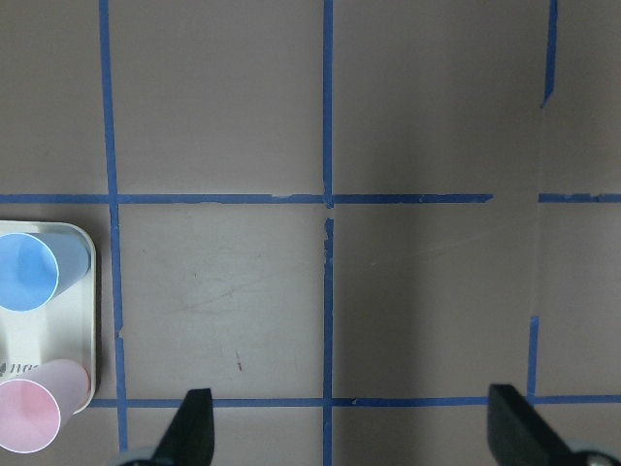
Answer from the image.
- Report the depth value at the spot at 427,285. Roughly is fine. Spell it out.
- Twenty inches
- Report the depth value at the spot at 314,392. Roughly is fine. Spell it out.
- Twenty-one inches
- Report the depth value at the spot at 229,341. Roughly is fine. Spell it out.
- Twenty-one inches
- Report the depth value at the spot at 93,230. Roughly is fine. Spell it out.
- Twenty inches
